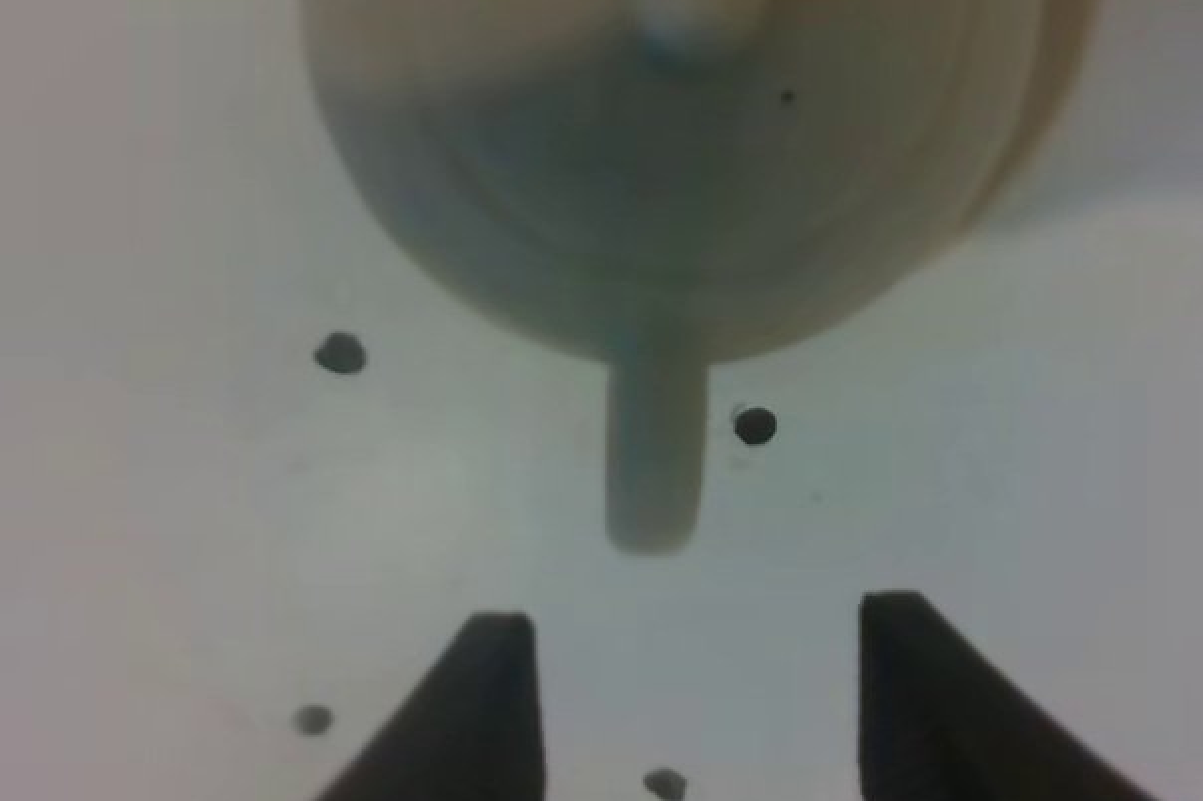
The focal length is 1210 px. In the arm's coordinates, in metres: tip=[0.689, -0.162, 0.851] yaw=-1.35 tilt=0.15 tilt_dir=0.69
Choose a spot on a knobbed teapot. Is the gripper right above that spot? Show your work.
Knobbed teapot: at (678, 132)
Spot straight below the gripper: (675, 389)
Error right in the picture ≈ 0.000 m
Error up in the picture ≈ 0.044 m
Picture right, in the arm's axes = (cos(yaw), sin(yaw)) = (cos(-1.35), sin(-1.35)) = (0.219, -0.976)
Picture up, in the arm's axes = (-sin(yaw), cos(yaw)) = (0.976, 0.219)
Move = error right · picture right + error up · picture up = 0.000 · (0.219, -0.976) + 0.044 · (0.976, 0.219) = (0.043, 0.010) m
Target = tip + move = (0.689, -0.162) + (0.043, 0.010) = (0.732, -0.152) m
Length of the move = √(0.043² + 0.010²) = 0.044 m
Lined up (within 0.02 m)? 0.044 ≥ 0.02, so no
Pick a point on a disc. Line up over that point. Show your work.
Disc: at (1068, 50)
Spot straight below the gripper: (675, 389)
Error right in the picture ≈ 0.061 m
Error up in the picture ≈ 0.057 m
Picture right, in the arm's axes = (cos(yaw), sin(yaw)) = (cos(-1.35), sin(-1.35)) = (0.219, -0.976)
Picture up, in the arm's axes = (-sin(yaw), cos(yaw)) = (0.976, 0.219)
Move = error right · picture right + error up · picture up = 0.061 · (0.219, -0.976) + 0.057 · (0.976, 0.219) = (0.069, -0.047) m
Target = tip + move = (0.689, -0.162) + (0.069, -0.047) = (0.758, -0.209) m
Length of the move = √(0.069² + (-0.047)²) = 0.083 m
Lined up before the move (within 0.02 m)? 0.083 ≥ 0.02, so no
